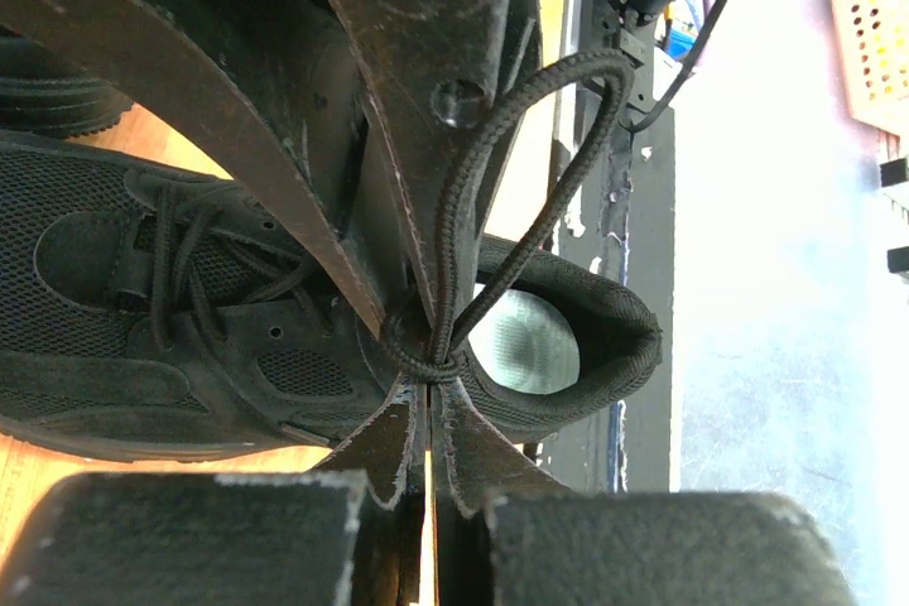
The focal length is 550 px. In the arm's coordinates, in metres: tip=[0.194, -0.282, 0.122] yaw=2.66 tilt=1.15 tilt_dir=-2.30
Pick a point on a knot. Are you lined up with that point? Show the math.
Knot: at (404, 333)
Spot straight below the gripper: (306, 387)
Offset right in the image ≈ -0.016 m (as if seen from straight overhead; perspective puts the point's pixel right of the landing spot)
Offset up in the image ≈ 0.007 m
Image right, in the arm's axes = (cos(yaw), sin(yaw)) = (cos(2.66), sin(2.66)) = (-0.886, 0.463)
Image up, in the arm's axes = (-sin(yaw), cos(yaw)) = (-0.463, -0.886)
Move = offset right × image right + offset up × image up = -0.016 × (-0.886, 0.463) + 0.007 × (-0.463, -0.886) = (0.011, -0.014) m
Target = tip + move = (0.194, -0.282) + (0.011, -0.014) = (0.205, -0.296) m
Length of the move = √(0.011² + (-0.014)²) = 0.018 m
Lined up (within 0.02 m)? 0.018 < 0.02, so yes
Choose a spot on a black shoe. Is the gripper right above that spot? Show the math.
Black shoe: at (219, 360)
Spot straight below the gripper: (306, 387)
Offset right in the image ≈ -0.049 m
Offset up in the image ≈ 0.004 m
Image right, in the arm's axes = (cos(yaw), sin(yaw)) = (cos(2.66), sin(2.66)) = (-0.886, 0.463)
Image up, in the arm's axes = (-sin(yaw), cos(yaw)) = (-0.463, -0.886)
Move = offset right × image right + offset up × image up = -0.049 × (-0.886, 0.463) + 0.004 × (-0.463, -0.886) = (0.042, -0.026) m
Target = tip + move = (0.194, -0.282) + (0.042, -0.026) = (0.236, -0.308) m
Length of the move = √(0.042² + (-0.026)²) = 0.049 m
Lined up (within 0.02 m)? 0.049 ≥ 0.02, so no
